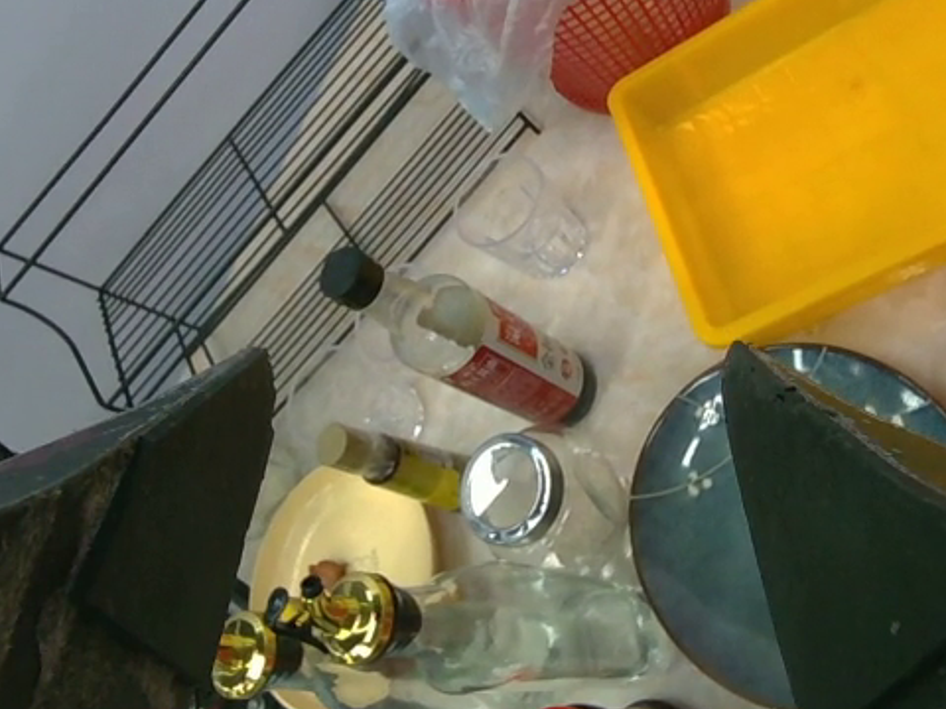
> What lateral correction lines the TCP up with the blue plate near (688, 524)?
4.5in to the right
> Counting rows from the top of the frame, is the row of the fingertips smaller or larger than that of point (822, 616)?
Smaller
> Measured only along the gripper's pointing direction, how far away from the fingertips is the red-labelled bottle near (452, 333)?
7.4in
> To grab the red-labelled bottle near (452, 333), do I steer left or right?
Left
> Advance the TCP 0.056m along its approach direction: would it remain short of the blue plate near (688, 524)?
Yes
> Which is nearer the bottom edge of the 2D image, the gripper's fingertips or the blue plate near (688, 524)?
The blue plate near (688, 524)
